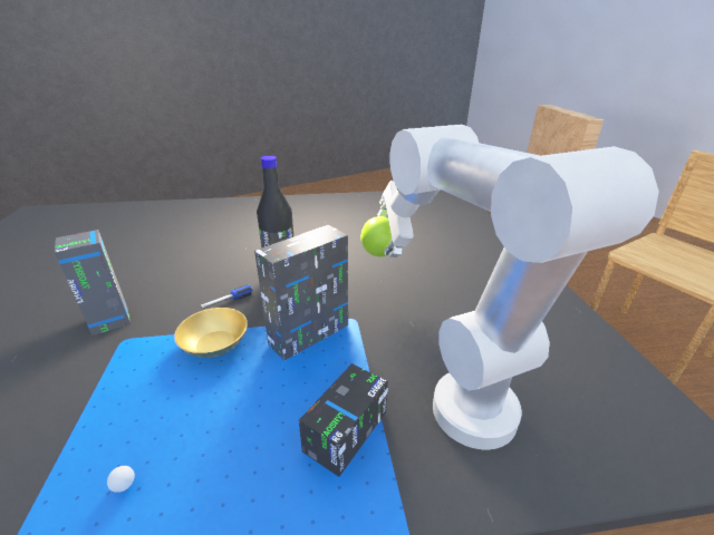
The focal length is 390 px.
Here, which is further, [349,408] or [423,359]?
[423,359]

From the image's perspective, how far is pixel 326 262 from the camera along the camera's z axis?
684 mm

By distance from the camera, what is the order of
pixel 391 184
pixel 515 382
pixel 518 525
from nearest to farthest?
1. pixel 518 525
2. pixel 515 382
3. pixel 391 184

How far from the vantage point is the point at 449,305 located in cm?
86.6

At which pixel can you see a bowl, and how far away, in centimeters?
[211, 332], 77.3 centimeters

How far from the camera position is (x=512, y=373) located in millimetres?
513

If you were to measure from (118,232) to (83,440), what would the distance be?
0.76 meters

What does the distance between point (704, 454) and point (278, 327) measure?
67.5 cm

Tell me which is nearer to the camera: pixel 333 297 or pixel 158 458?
pixel 158 458

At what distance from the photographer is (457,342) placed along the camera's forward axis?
52.3 centimetres

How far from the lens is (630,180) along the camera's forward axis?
347 mm

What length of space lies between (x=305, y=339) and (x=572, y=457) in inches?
18.27

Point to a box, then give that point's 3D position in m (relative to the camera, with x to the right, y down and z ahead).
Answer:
[304, 289], at (-0.092, 0.038, 0.674)

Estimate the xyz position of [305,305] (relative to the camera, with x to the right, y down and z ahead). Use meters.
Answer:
(-0.093, 0.069, 0.692)

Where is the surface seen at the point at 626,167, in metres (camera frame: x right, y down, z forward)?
(0.244, -0.091, 0.351)

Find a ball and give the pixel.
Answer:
[121,478]

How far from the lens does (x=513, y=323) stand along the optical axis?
17.99 inches

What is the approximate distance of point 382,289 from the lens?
0.92 m

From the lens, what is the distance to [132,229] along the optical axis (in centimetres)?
118.7

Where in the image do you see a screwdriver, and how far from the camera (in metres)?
[233,295], 0.862 metres

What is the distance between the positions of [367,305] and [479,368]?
0.40m
